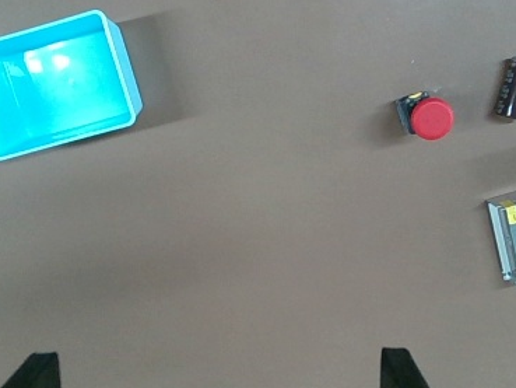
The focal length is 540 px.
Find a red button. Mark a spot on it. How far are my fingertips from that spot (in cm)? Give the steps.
Where the fingertips would meet: at (223, 362), depth ~ 16.4 cm
Red button: at (431, 115), depth ~ 50.6 cm
Ahead = object depth - fingertip depth = 50.6 - 16.4 = 34.2 cm
Right of the fingertips ~ 17.3 cm
Down from the fingertips ~ -10.1 cm
Straight-line distance = sqrt(ahead**2 + right**2 + down**2) = sqrt(34.2**2 + 17.3**2 + (-10.1)**2) = 39.6 cm
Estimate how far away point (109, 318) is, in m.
0.616
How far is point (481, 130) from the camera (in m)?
0.573
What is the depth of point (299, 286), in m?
0.607
